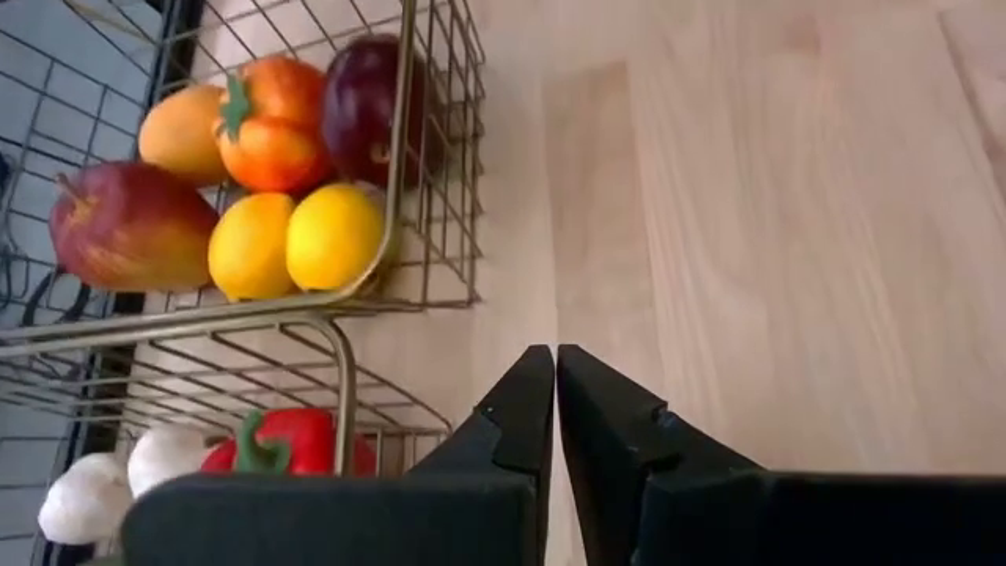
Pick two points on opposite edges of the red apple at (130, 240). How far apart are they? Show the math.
Real size ~ 7.5 cm
Edges: (124, 292), (141, 162)
Size in pixels = sqrt((141 - 124)**2 + (292 - 162)**2) = 131 px
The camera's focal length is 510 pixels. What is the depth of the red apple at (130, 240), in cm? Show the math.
Depth = focal length * real size / size in pixels = 510 * 7.5 / 131 = 29.2 cm
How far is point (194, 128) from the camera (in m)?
0.31
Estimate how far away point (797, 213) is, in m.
0.23
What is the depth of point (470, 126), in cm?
30.4
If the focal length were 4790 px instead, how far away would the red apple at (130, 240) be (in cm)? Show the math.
Depth = focal length * real size / size in pixels = 4790 * 7.5 / 131 = 274.2 cm
